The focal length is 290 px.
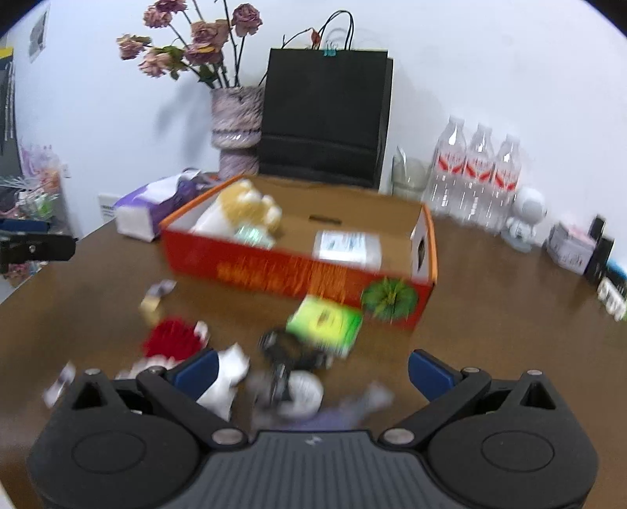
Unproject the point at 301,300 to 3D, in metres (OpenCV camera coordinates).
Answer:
(-0.015, 0.020, 0.338)

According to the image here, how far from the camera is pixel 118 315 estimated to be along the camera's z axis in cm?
29.4

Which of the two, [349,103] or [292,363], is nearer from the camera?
[292,363]

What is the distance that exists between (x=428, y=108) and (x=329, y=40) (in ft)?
0.880

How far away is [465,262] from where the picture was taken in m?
0.444

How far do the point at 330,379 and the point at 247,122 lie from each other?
0.563 metres

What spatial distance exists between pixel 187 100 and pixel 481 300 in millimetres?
889

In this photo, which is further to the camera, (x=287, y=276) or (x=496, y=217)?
(x=496, y=217)

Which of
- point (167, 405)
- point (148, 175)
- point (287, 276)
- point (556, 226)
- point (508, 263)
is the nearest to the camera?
point (167, 405)

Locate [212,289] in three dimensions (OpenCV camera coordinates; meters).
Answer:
(-0.127, 0.008, 0.346)

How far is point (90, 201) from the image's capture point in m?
1.123

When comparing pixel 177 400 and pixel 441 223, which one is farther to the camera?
pixel 441 223

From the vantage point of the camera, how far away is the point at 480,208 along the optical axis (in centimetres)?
54.7

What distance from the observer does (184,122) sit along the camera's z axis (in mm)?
726

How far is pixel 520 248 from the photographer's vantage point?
0.511 meters

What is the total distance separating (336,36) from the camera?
472 mm

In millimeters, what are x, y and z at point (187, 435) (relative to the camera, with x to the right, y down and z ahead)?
(-28, 33, 53)

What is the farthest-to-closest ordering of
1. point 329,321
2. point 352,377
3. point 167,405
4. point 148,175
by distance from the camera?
point 148,175
point 329,321
point 352,377
point 167,405

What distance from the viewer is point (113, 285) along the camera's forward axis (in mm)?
337

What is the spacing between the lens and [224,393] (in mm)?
216

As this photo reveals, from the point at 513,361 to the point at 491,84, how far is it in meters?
0.540

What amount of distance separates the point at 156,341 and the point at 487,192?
24.55 inches

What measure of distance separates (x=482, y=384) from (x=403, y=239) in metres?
0.431
